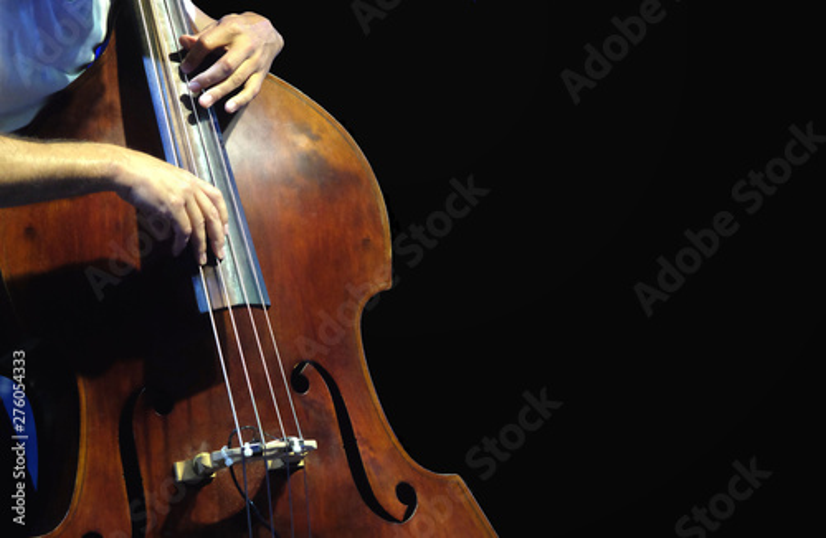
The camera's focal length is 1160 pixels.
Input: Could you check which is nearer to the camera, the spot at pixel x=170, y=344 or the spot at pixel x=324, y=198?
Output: spot at pixel x=170, y=344
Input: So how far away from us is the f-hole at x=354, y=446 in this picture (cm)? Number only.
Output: 116
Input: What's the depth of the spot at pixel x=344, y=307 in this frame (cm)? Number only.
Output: 126
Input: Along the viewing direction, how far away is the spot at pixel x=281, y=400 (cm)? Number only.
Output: 114
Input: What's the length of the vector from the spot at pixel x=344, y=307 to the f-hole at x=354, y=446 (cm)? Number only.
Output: 17
